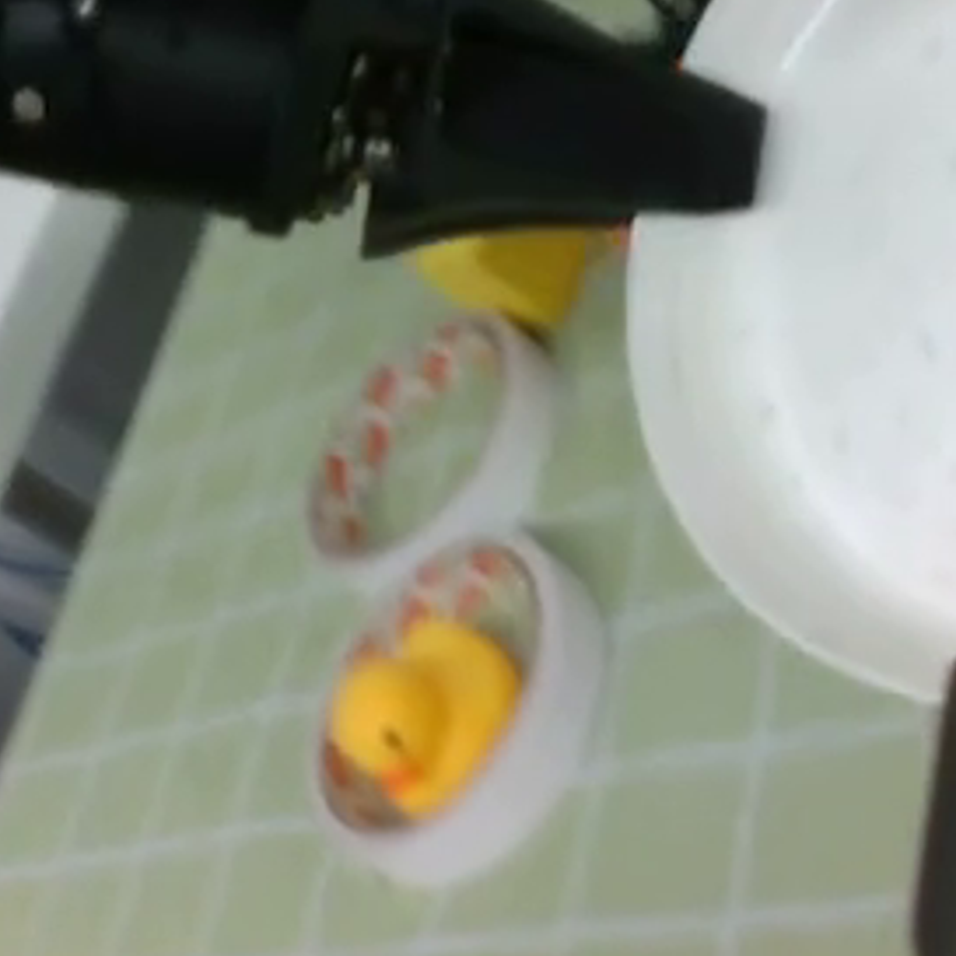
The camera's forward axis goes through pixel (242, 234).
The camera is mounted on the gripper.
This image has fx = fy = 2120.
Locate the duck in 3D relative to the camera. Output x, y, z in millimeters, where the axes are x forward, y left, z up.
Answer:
(514, -45, -115)
